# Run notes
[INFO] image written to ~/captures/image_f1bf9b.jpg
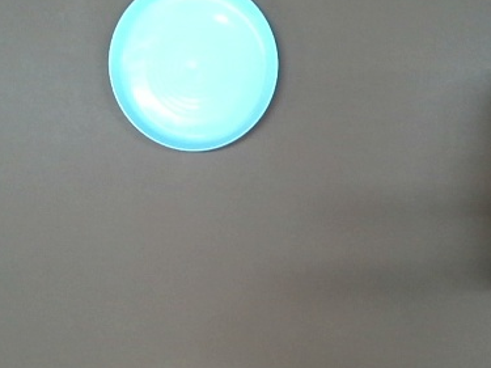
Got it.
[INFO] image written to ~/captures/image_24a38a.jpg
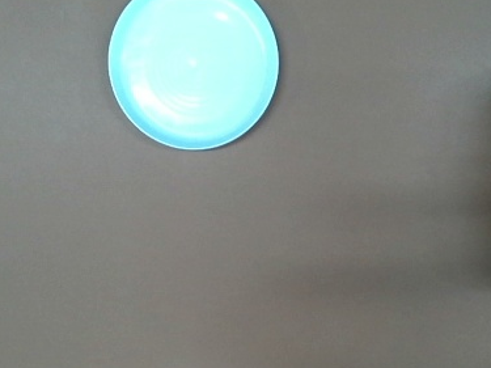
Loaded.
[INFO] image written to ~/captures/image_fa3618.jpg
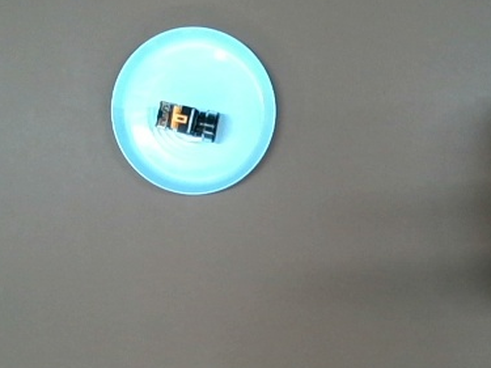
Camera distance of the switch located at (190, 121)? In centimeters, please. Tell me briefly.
Estimated at 55.9 cm.

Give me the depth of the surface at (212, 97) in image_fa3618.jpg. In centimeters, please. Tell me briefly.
Looks like 59.2 cm.

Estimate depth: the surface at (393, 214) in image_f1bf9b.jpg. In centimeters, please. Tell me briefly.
Roughly 59.1 cm.

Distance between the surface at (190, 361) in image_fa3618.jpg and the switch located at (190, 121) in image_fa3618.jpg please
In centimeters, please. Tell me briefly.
About 28.9 cm.

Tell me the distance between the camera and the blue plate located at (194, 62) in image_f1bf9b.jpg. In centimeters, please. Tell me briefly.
Close to 58.0 cm.

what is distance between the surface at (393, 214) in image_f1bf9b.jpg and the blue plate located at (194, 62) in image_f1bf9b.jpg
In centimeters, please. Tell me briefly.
Close to 28.7 cm.

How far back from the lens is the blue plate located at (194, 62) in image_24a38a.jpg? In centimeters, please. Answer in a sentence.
Its depth is about 57.7 cm.

